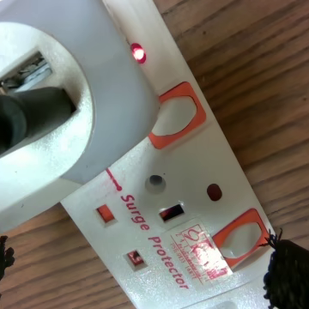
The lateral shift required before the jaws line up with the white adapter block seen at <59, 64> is 1.6 centimeters left.
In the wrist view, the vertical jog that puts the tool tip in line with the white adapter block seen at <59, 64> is 6.4 centimeters up.
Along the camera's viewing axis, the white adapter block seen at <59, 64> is 5.7 centimeters out.
